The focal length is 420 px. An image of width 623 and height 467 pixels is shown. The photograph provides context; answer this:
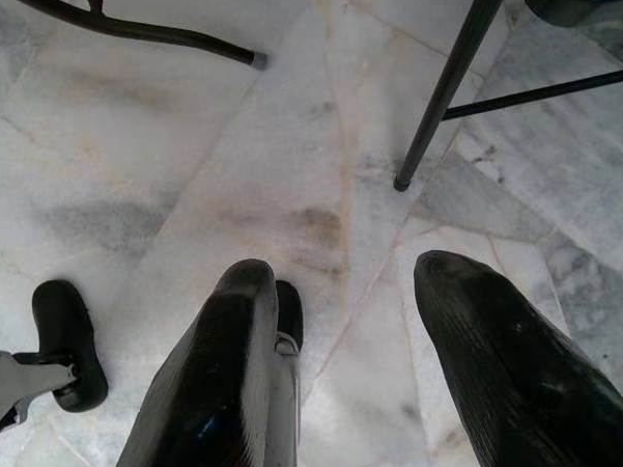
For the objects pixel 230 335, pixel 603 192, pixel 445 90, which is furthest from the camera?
pixel 603 192

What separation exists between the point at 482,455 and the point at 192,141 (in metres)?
0.641

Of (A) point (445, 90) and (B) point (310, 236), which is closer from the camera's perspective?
(A) point (445, 90)

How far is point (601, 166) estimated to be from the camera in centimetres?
66.8

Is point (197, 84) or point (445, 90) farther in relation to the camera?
point (197, 84)

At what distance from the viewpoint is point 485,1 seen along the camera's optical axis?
310 mm

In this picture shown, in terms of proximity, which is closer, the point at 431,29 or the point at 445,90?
the point at 445,90

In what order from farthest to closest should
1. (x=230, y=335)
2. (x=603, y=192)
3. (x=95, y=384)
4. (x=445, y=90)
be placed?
(x=603, y=192) → (x=95, y=384) → (x=445, y=90) → (x=230, y=335)

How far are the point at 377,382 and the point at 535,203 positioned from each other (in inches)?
14.58

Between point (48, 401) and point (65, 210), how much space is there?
0.935ft

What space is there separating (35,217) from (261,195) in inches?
13.73

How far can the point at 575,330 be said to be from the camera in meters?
0.651

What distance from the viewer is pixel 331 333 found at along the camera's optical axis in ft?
2.081

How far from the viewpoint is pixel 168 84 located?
2.142ft

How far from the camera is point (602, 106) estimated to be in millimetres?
673

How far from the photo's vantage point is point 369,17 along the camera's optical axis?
26.34 inches

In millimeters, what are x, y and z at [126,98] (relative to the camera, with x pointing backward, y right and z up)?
(-650, -290, 212)

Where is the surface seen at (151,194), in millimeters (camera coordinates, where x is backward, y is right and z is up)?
(-642, -246, 59)

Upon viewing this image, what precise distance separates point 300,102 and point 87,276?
42.2 cm

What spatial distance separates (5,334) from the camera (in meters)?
0.625

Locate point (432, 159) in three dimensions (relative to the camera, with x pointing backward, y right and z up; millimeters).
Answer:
(-658, 190, 116)

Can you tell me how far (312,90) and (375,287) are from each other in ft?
1.060

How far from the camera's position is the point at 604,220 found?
0.663m
